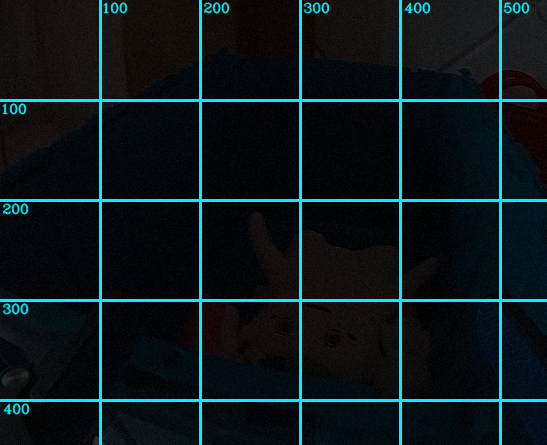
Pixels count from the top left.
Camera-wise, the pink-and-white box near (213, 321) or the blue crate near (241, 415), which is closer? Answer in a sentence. Of the pink-and-white box near (213, 321) and the blue crate near (241, 415), the lower depth value goes to the blue crate.
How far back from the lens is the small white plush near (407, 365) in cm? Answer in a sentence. From the lens, the small white plush near (407, 365) is about 40.0 centimetres away.
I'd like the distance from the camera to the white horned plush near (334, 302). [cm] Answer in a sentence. From the lens, the white horned plush near (334, 302) is about 44.3 centimetres away.
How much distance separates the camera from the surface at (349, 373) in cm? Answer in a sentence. From the lens, the surface at (349, 373) is about 40.4 centimetres away.
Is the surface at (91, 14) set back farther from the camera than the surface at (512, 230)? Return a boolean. true
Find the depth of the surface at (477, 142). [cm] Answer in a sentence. The surface at (477, 142) has a depth from the camera of 39.1 centimetres.
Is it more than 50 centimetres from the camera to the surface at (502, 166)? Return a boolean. false
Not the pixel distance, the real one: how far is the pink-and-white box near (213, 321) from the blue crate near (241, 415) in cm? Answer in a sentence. The segment joining the pink-and-white box near (213, 321) and the blue crate near (241, 415) has a length of 29.4 centimetres.
